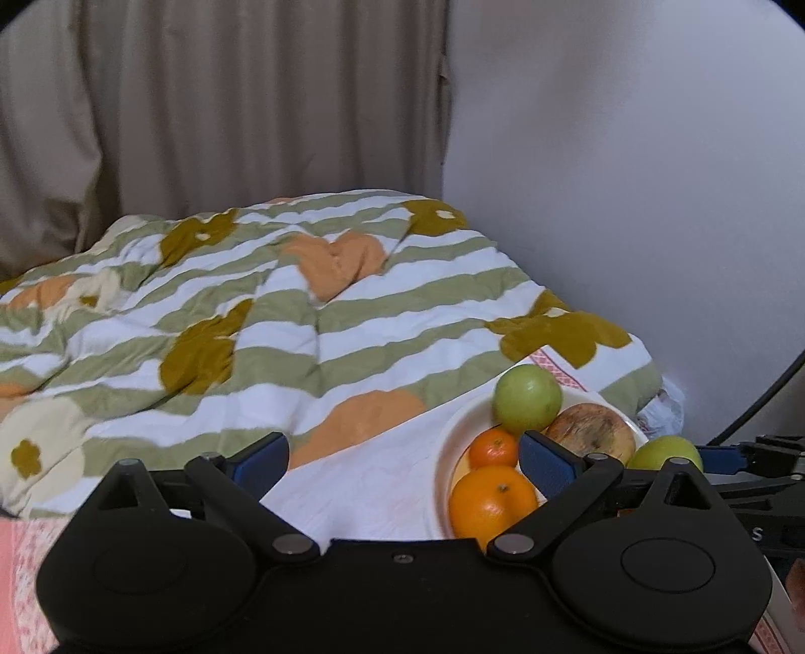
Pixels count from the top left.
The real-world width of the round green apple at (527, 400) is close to 5.2 cm.
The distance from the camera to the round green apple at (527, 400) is 25.3 cm.
